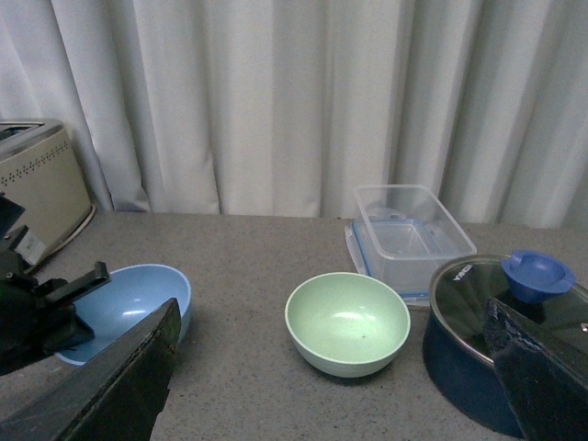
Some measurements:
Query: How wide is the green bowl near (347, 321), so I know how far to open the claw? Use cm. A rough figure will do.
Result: 13 cm
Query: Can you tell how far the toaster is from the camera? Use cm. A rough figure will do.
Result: 55 cm
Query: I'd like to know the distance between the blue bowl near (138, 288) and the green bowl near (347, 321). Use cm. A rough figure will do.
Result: 25 cm
